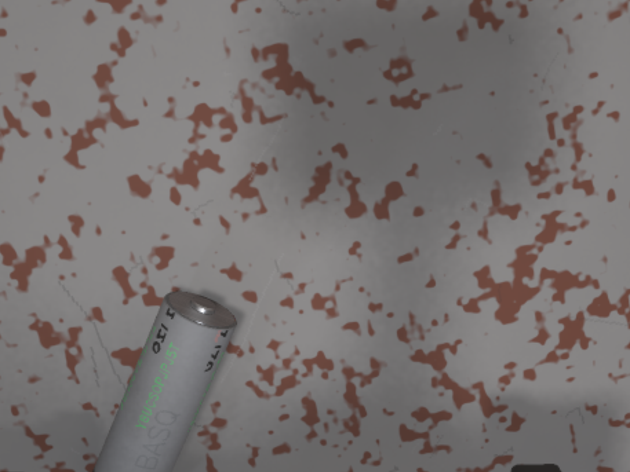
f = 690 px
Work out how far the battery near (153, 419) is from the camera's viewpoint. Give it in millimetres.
126 millimetres
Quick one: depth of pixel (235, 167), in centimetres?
12.9 centimetres
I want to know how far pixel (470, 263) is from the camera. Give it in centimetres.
13.7 centimetres
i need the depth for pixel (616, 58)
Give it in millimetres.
128 millimetres
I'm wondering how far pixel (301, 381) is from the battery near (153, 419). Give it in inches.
1.2 inches
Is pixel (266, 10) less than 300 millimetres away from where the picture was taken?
Yep
